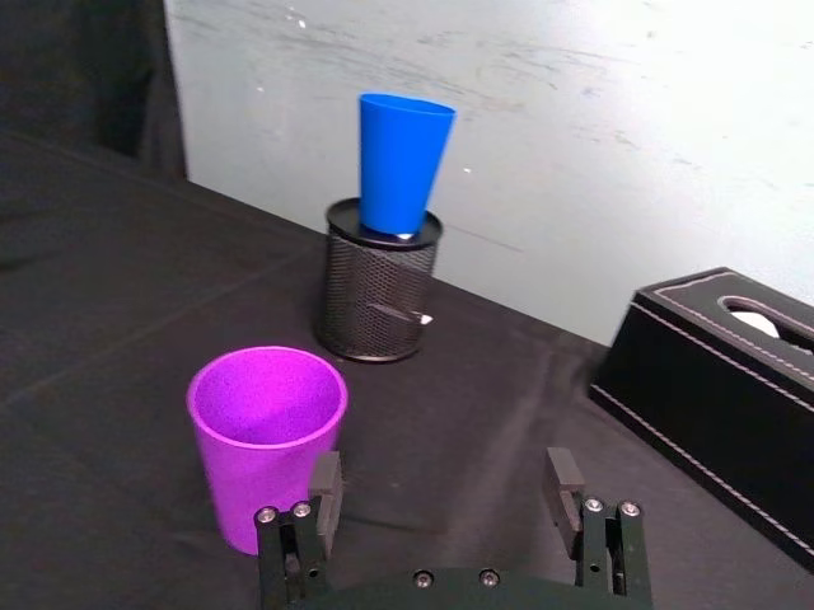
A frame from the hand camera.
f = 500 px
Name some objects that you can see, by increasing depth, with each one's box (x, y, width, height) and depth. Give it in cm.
1. purple plastic cup: [187, 347, 160, 207], 24.4 cm
2. black tissue box: [589, 268, 225, 303], 29.7 cm
3. blue plastic cup: [360, 93, 95, 142], 30.1 cm
4. black mesh pen holder: [317, 198, 126, 164], 33.9 cm

